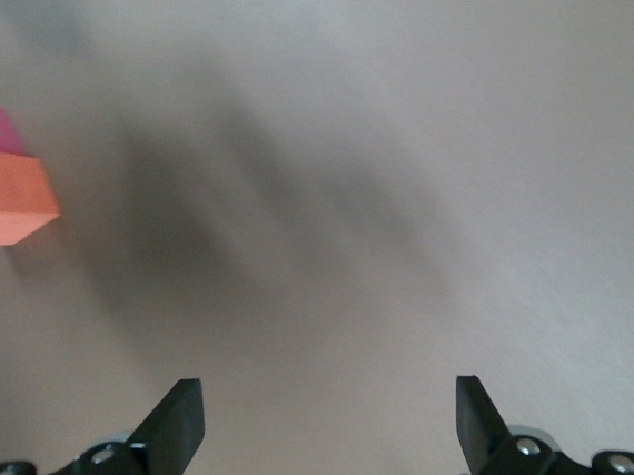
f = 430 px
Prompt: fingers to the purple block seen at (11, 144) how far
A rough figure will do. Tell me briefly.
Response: 16 inches in a straight line.

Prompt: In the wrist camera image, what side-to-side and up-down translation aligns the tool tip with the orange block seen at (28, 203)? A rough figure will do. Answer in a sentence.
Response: Shift 11 inches left and 2 inches up.

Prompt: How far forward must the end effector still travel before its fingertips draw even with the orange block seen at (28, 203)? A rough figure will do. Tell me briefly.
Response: Looks like 9 inches.

